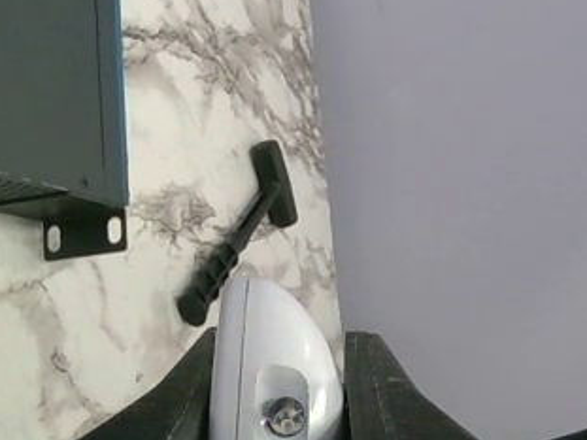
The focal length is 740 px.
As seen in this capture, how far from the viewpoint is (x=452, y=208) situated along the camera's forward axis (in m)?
0.798

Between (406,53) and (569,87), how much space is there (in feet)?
0.591

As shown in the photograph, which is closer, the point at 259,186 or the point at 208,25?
the point at 208,25

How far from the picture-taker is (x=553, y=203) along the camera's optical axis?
76.2 cm

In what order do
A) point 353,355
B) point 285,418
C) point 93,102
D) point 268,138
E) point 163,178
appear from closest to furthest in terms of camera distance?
1. point 285,418
2. point 353,355
3. point 93,102
4. point 163,178
5. point 268,138

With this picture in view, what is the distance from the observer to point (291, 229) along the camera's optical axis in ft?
2.239

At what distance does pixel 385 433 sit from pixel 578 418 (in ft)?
2.378

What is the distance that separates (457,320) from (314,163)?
0.746 ft

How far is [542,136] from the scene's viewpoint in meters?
0.773

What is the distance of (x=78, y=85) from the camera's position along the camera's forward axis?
1.024 feet

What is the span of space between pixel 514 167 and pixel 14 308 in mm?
588

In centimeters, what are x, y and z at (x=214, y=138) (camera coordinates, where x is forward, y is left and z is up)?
(54.4, 5.7, 5.8)

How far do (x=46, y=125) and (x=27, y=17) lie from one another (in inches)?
1.60

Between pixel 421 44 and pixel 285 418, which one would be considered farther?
pixel 421 44

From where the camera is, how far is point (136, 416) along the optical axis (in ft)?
0.326

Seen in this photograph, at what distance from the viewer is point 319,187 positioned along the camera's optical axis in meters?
0.787

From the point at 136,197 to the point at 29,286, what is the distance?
0.111 m

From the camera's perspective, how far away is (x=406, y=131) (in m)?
0.823

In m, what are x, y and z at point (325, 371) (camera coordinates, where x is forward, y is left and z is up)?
(0.105, -0.005, -0.022)

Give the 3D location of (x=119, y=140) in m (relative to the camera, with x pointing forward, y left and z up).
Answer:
(0.337, 0.077, 0.035)

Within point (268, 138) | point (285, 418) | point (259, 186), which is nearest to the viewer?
point (285, 418)

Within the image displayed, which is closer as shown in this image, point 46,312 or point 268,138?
point 46,312

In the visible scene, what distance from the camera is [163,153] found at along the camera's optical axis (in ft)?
1.535
